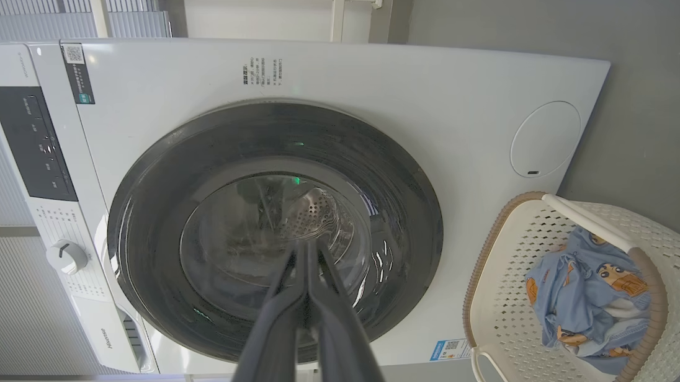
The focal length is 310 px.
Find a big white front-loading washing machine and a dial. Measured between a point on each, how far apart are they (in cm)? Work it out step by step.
Big white front-loading washing machine: at (202, 150), depth ≈ 34.4 cm
Dial: at (67, 258), depth ≈ 44.4 cm
Difference in the image plane ≈ 27.2 cm
Depth difference = 44.4 − 34.4 = 10.0 cm
Total distance = √(difference in the image plane² + depth difference²) = √(27.2² + 10.0²) = 29.0 cm
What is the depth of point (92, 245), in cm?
44.7
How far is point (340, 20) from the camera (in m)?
1.020
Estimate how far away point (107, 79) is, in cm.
34.2
